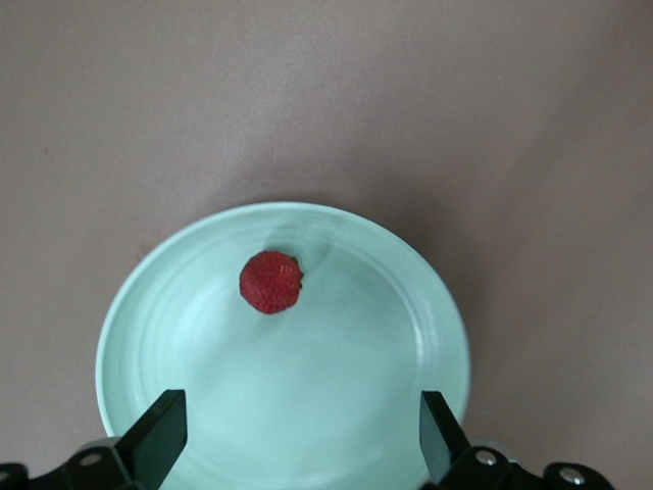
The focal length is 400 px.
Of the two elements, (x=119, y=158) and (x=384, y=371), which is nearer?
(x=119, y=158)

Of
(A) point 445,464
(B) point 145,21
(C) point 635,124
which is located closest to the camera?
(A) point 445,464

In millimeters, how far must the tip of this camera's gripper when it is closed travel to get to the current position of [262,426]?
89

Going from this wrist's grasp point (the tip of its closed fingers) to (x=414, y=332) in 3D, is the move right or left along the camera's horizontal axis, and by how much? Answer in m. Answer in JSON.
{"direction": "right", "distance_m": 0.060}

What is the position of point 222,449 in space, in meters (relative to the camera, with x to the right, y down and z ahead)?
(-0.064, 0.120, 0.235)

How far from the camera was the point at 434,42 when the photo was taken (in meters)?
0.209

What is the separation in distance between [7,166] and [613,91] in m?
0.332

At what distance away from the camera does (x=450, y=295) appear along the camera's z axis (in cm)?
21.4

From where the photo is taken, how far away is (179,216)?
218 mm

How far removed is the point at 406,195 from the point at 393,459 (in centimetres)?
16.1

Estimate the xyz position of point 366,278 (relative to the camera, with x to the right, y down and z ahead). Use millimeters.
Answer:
(21, 16, 223)

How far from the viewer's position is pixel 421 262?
20.9 centimetres

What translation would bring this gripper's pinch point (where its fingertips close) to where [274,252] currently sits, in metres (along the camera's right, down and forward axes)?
(-0.019, -0.061, 0.045)

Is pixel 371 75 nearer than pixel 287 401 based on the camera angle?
Yes

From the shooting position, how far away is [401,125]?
0.708 feet

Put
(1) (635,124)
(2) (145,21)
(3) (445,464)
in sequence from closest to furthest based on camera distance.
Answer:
(3) (445,464) → (2) (145,21) → (1) (635,124)

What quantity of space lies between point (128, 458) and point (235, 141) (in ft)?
0.508

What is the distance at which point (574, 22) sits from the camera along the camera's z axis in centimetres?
21.2

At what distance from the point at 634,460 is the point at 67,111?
1.341 ft

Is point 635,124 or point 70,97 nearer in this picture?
point 70,97

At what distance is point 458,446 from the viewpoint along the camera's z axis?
0.372 ft

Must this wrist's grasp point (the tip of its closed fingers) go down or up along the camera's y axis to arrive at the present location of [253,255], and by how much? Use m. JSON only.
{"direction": "up", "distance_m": 0.059}

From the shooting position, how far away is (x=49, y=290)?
22.0 centimetres

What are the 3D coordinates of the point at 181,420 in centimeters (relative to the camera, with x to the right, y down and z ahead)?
(-5.5, 6.3, 14.5)

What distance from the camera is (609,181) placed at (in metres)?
0.229

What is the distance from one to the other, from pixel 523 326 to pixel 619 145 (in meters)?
0.118

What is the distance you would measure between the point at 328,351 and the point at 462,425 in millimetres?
104
